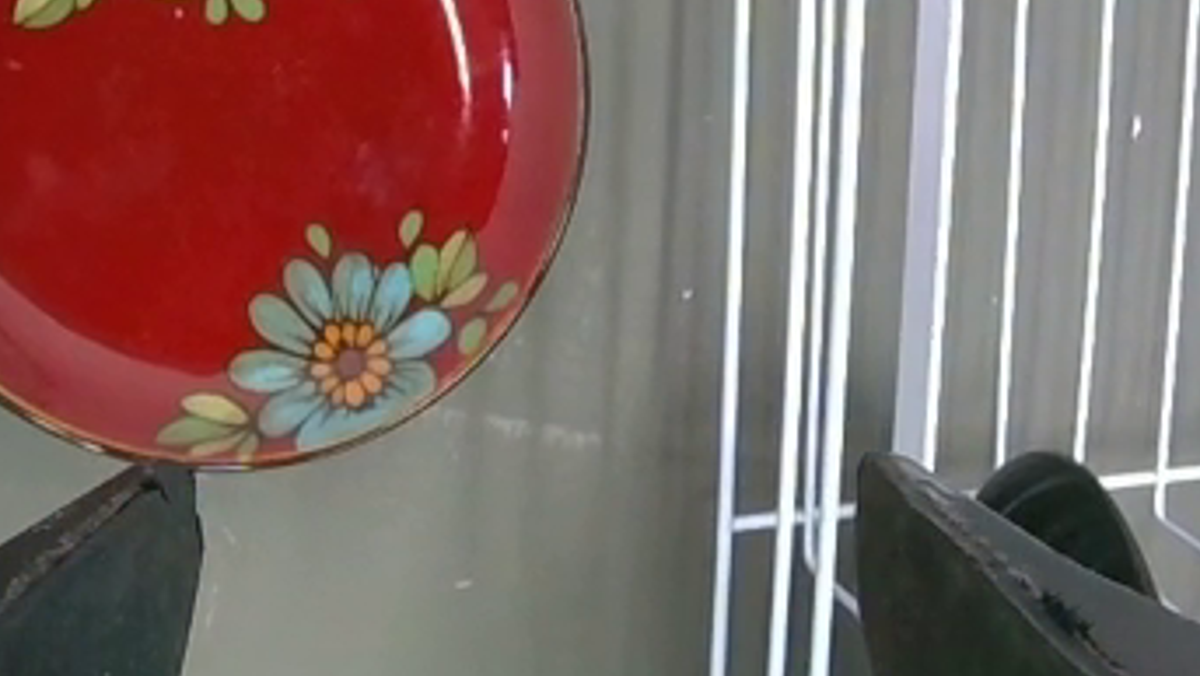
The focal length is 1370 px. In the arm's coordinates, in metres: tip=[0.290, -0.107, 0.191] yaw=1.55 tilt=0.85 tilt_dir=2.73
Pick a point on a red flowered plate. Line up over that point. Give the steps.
Red flowered plate: at (208, 57)
Where the gripper would land: (227, 334)
Gap right in the picture ≈ -0.002 m
Gap up in the picture ≈ 0.060 m
Picture right, in the arm's axes = (cos(yaw), sin(yaw)) = (cos(1.55), sin(1.55)) = (0.021, 1.000)
Picture up, in the arm's axes = (-sin(yaw), cos(yaw)) = (-1.000, 0.021)
Move = gap right × picture right + gap up × picture up = -0.002 × (0.021, 1.000) + 0.060 × (-1.000, 0.021) = (-0.060, -0.001) m
Goal = tip + move = (0.290, -0.107) + (-0.060, -0.001) = (0.230, -0.108) m
Length of the move = √((-0.060)² + (-0.001)²) = 0.060 m
Lined up already (within 0.02 m)? 0.060 ≥ 0.02, so no
